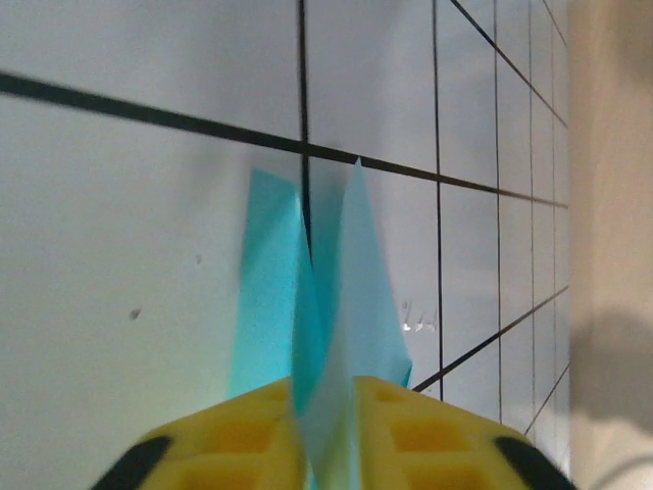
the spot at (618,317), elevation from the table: 48 mm
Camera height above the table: 86 mm
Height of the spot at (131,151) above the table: 0 mm
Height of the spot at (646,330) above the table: 77 mm
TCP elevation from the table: 27 mm
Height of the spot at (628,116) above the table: 59 mm
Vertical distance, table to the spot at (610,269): 40 mm
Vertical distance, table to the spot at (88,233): 0 mm
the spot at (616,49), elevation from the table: 46 mm
